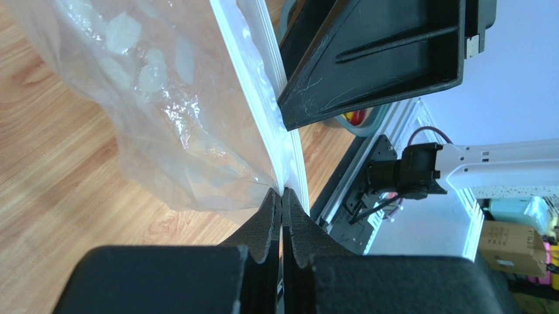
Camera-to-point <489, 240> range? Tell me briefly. Somewhere near 114.8 in.
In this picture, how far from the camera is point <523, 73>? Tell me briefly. It's 23.4 in away.
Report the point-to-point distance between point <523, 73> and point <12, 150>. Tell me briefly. It's about 33.3 in.
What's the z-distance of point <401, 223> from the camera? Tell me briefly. I'd say 24.8 in.
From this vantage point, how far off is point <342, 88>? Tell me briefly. Around 5.0 in.
